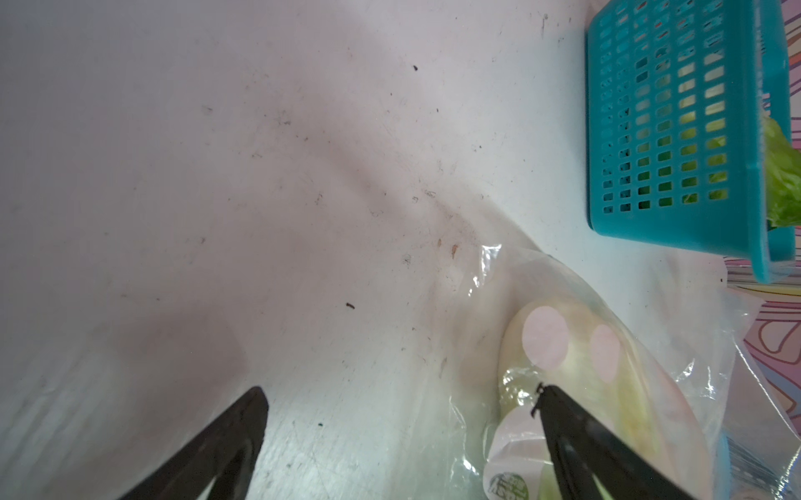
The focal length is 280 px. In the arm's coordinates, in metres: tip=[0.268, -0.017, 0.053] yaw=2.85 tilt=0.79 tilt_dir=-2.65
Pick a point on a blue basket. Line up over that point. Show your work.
Blue basket: pixel (680, 58)
Spot straight below the gripper: (349, 366)
Offset right in the image ≈ 0.218 m
Offset up in the image ≈ 0.182 m
Image right, in the arm's axes = (cos(yaw), sin(yaw)) = (cos(2.85), sin(2.85)) = (-0.958, 0.287)
Image up, in the arm's axes = (-sin(yaw), cos(yaw)) = (-0.287, -0.958)
Move = offset right × image right + offset up × image up = 0.218 × (-0.958, 0.287) + 0.182 × (-0.287, -0.958) = (-0.261, -0.112) m
Target = tip + move = (0.268, -0.017) + (-0.261, -0.112) = (0.007, -0.129) m
Length of the move = √((-0.261)² + (-0.112)²) = 0.284 m
Already lined up (within 0.02 m)? 0.284 ≥ 0.02, so no
